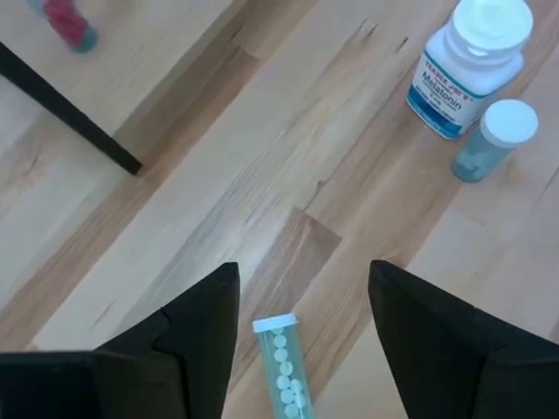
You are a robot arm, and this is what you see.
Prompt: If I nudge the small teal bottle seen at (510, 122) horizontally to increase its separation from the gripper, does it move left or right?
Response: right

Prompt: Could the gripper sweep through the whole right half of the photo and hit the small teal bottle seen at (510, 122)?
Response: yes

